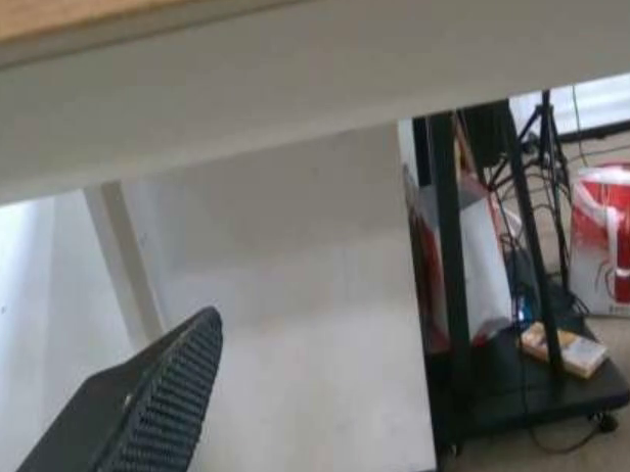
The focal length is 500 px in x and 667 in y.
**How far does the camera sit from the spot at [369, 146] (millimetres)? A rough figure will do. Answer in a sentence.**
The spot at [369, 146] sits about 821 mm away.

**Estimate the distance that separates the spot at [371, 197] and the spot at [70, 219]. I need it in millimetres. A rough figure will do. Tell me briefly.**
Around 503 mm, point to point.

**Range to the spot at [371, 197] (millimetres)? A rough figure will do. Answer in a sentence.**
It's about 844 mm away.

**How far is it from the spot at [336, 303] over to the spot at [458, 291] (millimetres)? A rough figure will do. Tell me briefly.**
approx 277 mm

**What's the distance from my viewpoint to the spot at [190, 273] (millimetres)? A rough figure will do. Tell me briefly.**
About 899 mm.

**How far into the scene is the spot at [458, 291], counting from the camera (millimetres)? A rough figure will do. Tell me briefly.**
Close to 1000 mm.

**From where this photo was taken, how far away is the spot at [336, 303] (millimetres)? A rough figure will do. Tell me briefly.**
Somewhere near 896 mm.

